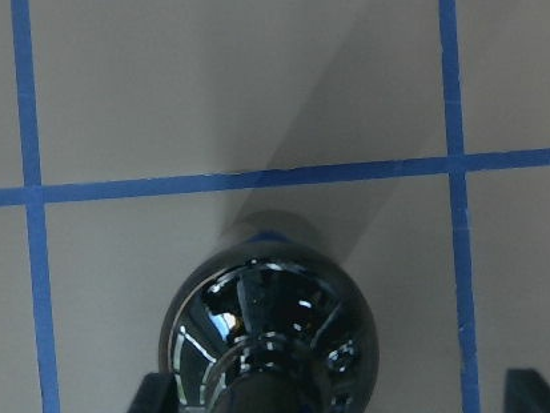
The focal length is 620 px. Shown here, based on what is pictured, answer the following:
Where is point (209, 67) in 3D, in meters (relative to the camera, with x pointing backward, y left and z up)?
(-0.347, 0.037, 0.079)

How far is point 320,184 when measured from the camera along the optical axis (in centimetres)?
35.2

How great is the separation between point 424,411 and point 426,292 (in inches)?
2.72

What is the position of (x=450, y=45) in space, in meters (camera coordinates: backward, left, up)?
(-0.345, -0.100, 0.092)

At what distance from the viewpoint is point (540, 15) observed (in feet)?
1.125

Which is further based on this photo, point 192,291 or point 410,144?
point 410,144

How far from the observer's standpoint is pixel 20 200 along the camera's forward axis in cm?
35.4

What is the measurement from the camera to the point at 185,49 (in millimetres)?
346

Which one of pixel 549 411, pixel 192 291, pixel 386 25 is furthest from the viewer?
pixel 386 25

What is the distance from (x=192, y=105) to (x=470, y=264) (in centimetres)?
18.4

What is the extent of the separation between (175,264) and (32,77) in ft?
0.436

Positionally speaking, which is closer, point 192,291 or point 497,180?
point 192,291

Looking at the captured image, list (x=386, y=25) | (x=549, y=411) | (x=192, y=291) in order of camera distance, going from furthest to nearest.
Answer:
1. (x=386, y=25)
2. (x=192, y=291)
3. (x=549, y=411)

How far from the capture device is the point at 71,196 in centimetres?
35.4

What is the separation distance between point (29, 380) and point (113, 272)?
0.078 meters

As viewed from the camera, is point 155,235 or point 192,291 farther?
point 155,235

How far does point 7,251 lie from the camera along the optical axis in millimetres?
357

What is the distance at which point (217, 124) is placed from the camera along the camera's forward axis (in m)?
0.350

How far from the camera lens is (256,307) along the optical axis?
7.95 inches

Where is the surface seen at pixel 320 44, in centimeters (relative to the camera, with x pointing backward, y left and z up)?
(-34.5, -2.6, 9.2)

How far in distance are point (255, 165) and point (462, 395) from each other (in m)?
0.179

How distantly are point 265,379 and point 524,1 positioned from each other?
0.279m

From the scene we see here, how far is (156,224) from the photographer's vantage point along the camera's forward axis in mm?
355
